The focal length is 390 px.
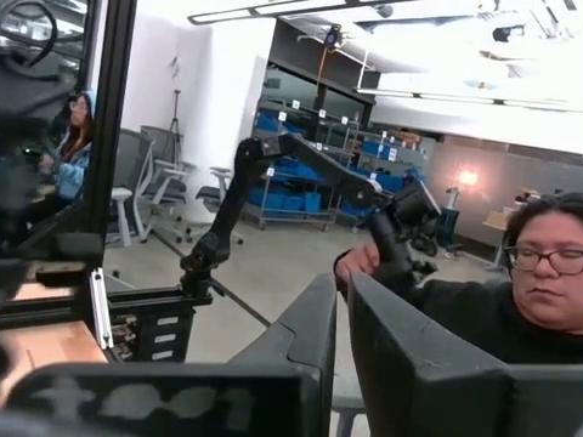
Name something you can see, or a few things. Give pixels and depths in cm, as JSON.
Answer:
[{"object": "person", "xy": [550, 279], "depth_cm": 54.6}]

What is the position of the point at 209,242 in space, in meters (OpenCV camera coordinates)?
(-0.186, 0.054, 0.907)

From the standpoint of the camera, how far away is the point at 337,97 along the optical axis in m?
5.463

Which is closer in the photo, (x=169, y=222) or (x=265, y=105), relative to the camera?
(x=169, y=222)

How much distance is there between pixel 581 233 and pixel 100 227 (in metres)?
0.791

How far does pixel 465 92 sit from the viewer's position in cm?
473.2

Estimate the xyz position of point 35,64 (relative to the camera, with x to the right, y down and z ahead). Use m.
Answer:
(-0.213, -0.128, 0.336)

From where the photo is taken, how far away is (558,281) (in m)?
0.542

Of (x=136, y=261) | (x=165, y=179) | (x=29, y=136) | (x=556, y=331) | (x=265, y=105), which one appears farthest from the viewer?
(x=265, y=105)

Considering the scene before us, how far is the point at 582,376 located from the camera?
3.4cm

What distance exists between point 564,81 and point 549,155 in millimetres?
837

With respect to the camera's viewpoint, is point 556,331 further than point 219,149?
No

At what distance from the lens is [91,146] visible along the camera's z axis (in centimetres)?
71.1

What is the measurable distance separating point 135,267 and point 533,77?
15.009 ft

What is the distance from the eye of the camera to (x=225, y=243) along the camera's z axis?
922 mm

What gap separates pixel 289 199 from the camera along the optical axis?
5.290 metres

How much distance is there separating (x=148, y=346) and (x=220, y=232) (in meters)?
0.292

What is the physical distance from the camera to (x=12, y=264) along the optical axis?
0.311 m
